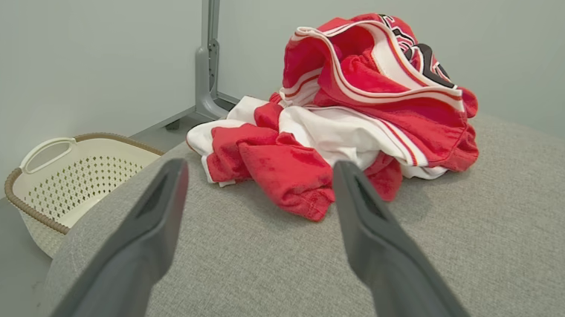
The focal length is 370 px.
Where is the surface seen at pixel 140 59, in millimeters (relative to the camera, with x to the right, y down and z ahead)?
(-311, -217, 762)

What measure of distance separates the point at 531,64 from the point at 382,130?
2.000ft

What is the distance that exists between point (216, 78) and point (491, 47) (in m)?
0.701

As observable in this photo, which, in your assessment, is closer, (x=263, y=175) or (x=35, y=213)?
(x=263, y=175)

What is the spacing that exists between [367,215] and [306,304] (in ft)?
0.552

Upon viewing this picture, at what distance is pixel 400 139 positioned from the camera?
27.6 cm

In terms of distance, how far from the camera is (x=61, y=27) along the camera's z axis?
0.582 meters

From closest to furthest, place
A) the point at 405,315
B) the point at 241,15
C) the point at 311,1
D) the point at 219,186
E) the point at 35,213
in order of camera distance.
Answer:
the point at 405,315
the point at 219,186
the point at 35,213
the point at 311,1
the point at 241,15

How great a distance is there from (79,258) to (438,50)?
769mm

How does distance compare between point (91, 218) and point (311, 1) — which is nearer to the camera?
point (91, 218)

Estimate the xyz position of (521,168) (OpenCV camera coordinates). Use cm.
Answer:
(23.6, 0.9, 38.4)

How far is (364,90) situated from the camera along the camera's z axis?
320 mm

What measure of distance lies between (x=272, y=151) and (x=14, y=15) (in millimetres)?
514

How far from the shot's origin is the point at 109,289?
0.064 m

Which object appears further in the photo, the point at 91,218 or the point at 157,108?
the point at 157,108

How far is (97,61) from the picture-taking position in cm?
67.2

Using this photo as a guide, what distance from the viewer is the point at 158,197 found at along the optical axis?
3.45 inches

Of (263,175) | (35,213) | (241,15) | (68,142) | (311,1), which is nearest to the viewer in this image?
(263,175)

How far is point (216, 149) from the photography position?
0.287m

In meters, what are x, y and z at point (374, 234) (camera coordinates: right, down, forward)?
(0.020, 0.016, 0.081)

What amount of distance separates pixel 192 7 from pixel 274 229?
0.739 m

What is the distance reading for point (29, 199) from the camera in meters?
0.599

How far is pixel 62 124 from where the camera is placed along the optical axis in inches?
25.79
